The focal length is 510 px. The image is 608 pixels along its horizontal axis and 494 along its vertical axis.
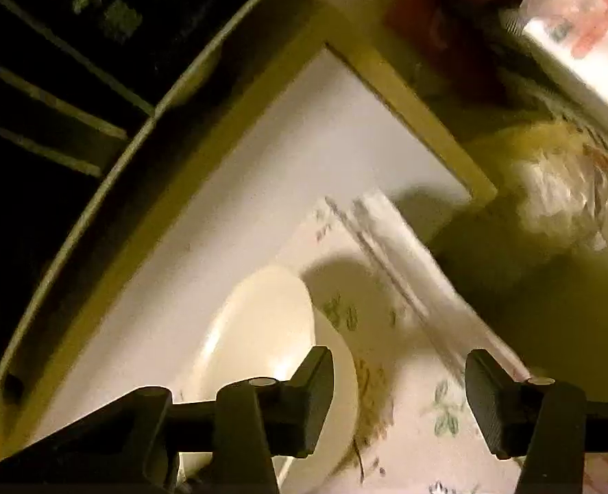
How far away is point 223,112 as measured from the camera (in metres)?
0.284

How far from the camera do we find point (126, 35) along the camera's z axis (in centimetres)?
19.8

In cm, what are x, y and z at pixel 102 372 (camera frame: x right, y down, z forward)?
(-15.5, 9.3, 35.5)

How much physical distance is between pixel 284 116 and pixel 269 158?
0.089ft

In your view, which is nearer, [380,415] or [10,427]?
[380,415]

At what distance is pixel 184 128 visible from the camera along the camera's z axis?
0.308m

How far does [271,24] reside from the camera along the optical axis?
289 millimetres

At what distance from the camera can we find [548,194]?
1.475 ft

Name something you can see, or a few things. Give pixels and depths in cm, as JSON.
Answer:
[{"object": "white bowl", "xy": [259, 338], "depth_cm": 19.8}, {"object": "cloth", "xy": [423, 372], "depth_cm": 20.1}]

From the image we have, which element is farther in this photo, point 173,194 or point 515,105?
point 515,105

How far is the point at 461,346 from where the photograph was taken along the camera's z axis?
19.7 centimetres

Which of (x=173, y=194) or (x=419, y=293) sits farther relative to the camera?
(x=173, y=194)

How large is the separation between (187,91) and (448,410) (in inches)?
7.77

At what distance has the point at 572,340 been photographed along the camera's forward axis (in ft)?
1.523

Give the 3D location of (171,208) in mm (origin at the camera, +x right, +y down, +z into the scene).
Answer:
(-82, -23, 304)

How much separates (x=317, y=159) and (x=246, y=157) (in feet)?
0.146

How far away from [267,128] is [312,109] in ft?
0.094

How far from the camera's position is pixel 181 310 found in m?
0.344
